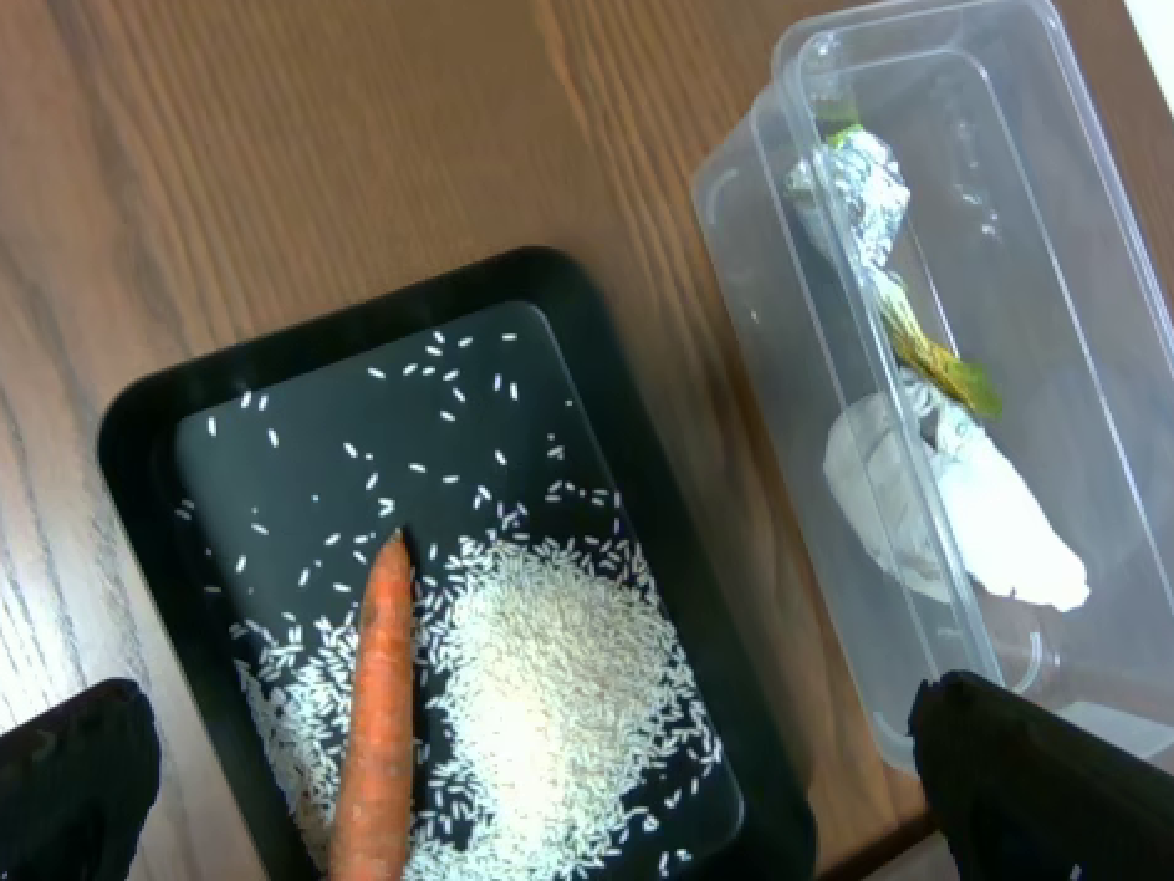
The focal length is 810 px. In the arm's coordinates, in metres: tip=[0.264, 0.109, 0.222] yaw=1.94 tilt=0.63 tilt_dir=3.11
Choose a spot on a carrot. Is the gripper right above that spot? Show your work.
Carrot: pixel (379, 772)
Spot straight below the gripper: (365, 590)
Offset right in the image ≈ 0.006 m
Offset up in the image ≈ -0.063 m
Image right, in the arm's axes = (cos(yaw), sin(yaw)) = (cos(1.94), sin(1.94)) = (-0.361, 0.933)
Image up, in the arm's axes = (-sin(yaw), cos(yaw)) = (-0.933, -0.361)
Move = offset right × image right + offset up × image up = 0.006 × (-0.361, 0.933) + (-0.063) × (-0.933, -0.361) = (0.057, 0.028) m
Goal = tip + move = (0.264, 0.109) + (0.057, 0.028) = (0.321, 0.137) m
Distance to move = √(0.057² + 0.028²) = 0.064 m
Lined up (within 0.02 m)? 0.064 ≥ 0.02, so no
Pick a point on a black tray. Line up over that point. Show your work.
Black tray: pixel (521, 294)
Spot straight below the gripper: (365, 590)
Offset right in the image ≈ 0.059 m
Offset up in the image ≈ 0.120 m
Image right, in the arm's axes = (cos(yaw), sin(yaw)) = (cos(1.94), sin(1.94)) = (-0.361, 0.933)
Image up, in the arm's axes = (-sin(yaw), cos(yaw)) = (-0.933, -0.361)
Move = offset right × image right + offset up × image up = 0.059 × (-0.361, 0.933) + 0.120 × (-0.933, -0.361) = (-0.133, 0.012) m
Goal = tip + move = (0.264, 0.109) + (-0.133, 0.012) = (0.131, 0.121) m
Distance to move = √((-0.133)² + 0.012²) = 0.134 m
Lined up already (within 0.02 m)? 0.134 ≥ 0.02, so no
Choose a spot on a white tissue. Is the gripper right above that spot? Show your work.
White tissue: pixel (1018, 558)
Spot straight below the gripper: (365, 590)
Offset right in the image ≈ 0.271 m
Offset up in the image ≈ 0.013 m
Image right, in the arm's axes = (cos(yaw), sin(yaw)) = (cos(1.94), sin(1.94)) = (-0.361, 0.933)
Image up, in the arm's axes = (-sin(yaw), cos(yaw)) = (-0.933, -0.361)
Move = offset right × image right + offset up × image up = 0.271 × (-0.361, 0.933) + 0.013 × (-0.933, -0.361) = (-0.110, 0.248) m
Goal = tip + move = (0.264, 0.109) + (-0.110, 0.248) = (0.154, 0.357) m
Distance to move = √((-0.110)² + 0.248²) = 0.271 m
Lined up (within 0.02 m)? 0.271 ≥ 0.02, so no
